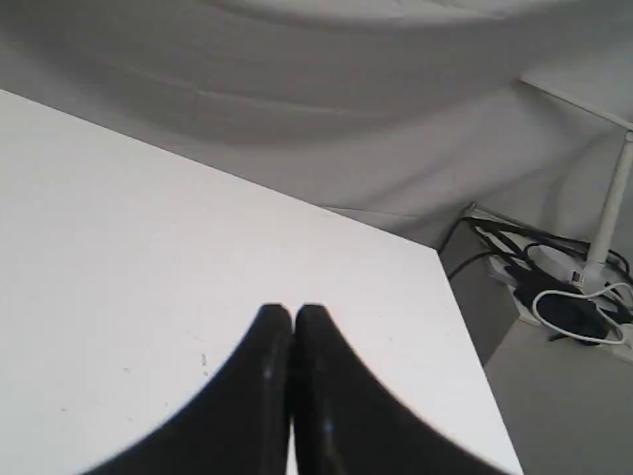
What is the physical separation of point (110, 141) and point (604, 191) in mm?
759

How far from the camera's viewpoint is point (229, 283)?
50.0cm

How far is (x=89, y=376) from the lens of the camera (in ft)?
1.192

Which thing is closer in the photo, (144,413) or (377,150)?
(144,413)

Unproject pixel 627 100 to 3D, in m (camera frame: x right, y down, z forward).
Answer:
(0.439, -0.194, 0.865)

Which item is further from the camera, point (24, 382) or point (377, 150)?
point (377, 150)

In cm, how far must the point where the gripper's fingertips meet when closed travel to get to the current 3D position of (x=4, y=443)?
25.4

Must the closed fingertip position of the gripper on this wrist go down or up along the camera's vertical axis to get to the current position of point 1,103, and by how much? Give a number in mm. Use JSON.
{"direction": "up", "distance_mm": 160}

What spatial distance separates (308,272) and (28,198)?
9.87 inches

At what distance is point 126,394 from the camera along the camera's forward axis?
14.33 inches

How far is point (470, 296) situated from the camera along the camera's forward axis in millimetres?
970

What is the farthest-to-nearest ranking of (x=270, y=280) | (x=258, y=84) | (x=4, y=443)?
(x=258, y=84), (x=270, y=280), (x=4, y=443)

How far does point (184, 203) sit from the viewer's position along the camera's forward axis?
22.84 inches

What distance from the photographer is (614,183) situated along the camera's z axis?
88.4 centimetres

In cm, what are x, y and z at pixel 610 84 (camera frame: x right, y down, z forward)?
(40.8, -21.4, 84.8)

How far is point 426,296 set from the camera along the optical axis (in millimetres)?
617

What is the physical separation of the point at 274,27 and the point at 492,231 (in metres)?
0.501

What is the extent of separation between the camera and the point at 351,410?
3.07 inches

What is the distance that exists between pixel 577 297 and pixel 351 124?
41.2 centimetres

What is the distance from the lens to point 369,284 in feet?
1.949

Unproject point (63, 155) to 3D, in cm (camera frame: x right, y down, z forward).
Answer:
(-24.1, -7.8, 56.3)

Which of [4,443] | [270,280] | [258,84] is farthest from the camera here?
[258,84]

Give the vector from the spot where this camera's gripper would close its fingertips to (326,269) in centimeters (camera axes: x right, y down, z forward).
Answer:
(1.4, 0.8, 46.1)

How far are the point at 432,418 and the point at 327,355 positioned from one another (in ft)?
1.298

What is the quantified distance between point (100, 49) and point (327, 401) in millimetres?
672

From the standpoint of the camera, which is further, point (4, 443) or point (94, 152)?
point (94, 152)

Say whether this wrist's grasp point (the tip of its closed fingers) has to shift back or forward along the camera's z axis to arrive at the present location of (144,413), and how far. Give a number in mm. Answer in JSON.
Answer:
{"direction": "forward", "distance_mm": 236}
